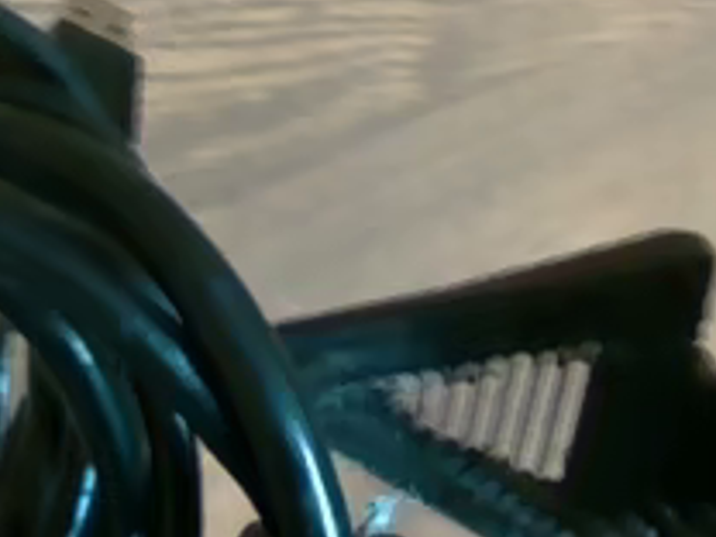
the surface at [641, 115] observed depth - 66.7 centimetres.
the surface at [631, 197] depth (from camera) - 68.8 centimetres.
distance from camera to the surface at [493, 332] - 18.9 centimetres.
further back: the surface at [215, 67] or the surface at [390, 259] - The surface at [390, 259].
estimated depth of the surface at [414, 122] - 47.1 centimetres.
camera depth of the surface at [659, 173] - 71.5 centimetres.
